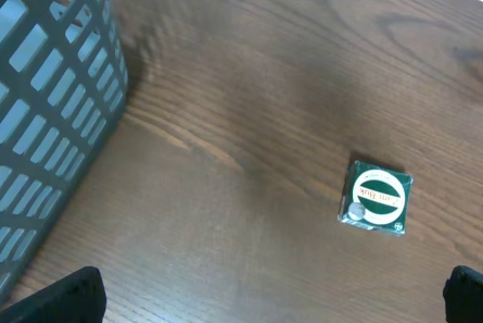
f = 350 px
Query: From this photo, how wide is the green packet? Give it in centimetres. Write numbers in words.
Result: six centimetres
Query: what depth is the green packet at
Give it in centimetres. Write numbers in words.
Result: thirty-six centimetres
